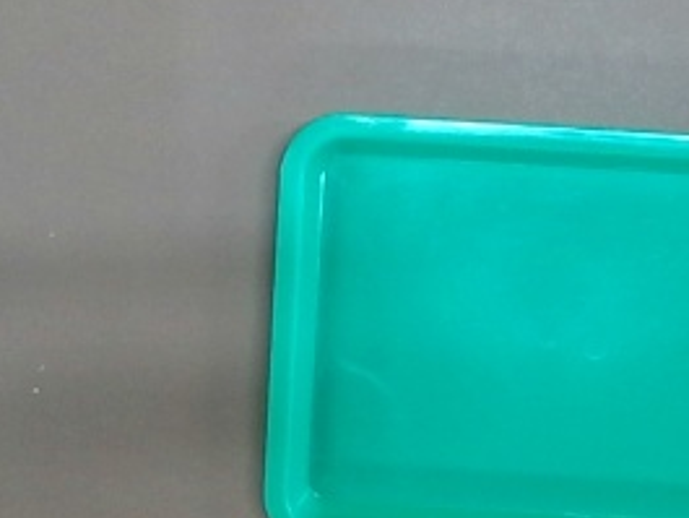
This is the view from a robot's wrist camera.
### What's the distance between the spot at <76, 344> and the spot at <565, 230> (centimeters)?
They're about 31 centimeters apart.

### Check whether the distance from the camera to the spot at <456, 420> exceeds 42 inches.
No.

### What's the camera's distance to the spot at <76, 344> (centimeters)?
That's 62 centimeters.

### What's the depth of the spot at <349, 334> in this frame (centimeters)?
Its depth is about 61 centimeters.

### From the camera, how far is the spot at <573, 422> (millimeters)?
It's about 616 millimeters away.

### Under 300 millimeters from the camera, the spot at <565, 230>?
No.

